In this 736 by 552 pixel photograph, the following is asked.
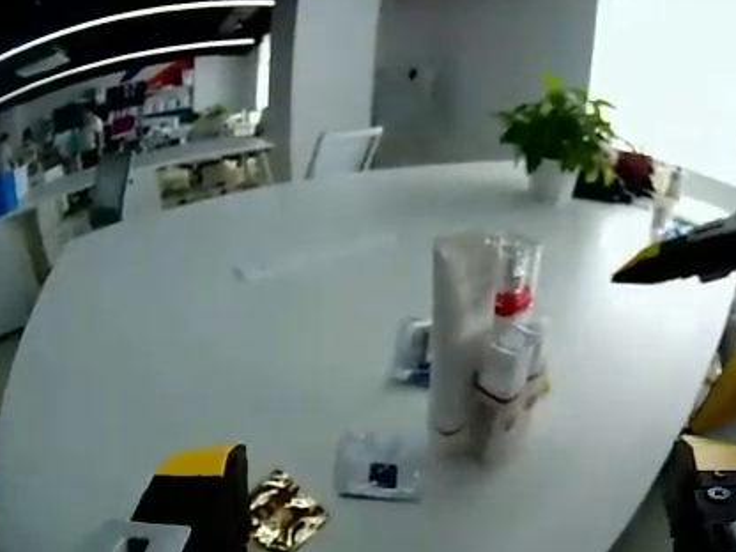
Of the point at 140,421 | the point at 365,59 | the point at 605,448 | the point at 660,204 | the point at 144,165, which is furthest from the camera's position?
the point at 365,59

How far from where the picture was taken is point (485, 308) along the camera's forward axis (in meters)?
0.23

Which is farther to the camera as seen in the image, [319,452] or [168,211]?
[168,211]

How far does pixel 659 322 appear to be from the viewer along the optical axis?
415mm

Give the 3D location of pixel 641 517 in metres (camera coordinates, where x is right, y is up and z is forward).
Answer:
(0.198, -0.190, 0.185)

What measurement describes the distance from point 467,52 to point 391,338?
9.300ft

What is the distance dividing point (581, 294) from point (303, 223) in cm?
57.3

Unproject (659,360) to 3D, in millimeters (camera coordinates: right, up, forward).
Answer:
(346, -103, 345)

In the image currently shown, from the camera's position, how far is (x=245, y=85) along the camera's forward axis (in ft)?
17.27

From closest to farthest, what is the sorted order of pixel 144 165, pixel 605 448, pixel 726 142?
pixel 605 448 < pixel 726 142 < pixel 144 165

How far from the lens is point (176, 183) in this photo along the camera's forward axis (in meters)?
3.79

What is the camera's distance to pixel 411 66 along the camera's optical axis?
2.95 metres

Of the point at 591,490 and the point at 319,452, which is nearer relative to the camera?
the point at 591,490

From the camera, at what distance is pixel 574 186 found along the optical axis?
977 mm

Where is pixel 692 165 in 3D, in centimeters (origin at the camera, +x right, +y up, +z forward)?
(184.4, 69.0, 150.9)

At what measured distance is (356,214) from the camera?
0.85 m

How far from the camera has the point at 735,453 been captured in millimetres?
59

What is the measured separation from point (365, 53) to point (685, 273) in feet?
9.76

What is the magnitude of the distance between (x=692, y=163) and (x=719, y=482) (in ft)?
7.89

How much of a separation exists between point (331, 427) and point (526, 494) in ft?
0.57

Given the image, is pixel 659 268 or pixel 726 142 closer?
pixel 659 268

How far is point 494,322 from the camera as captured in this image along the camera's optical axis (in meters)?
0.24

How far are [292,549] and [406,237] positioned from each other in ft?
1.91
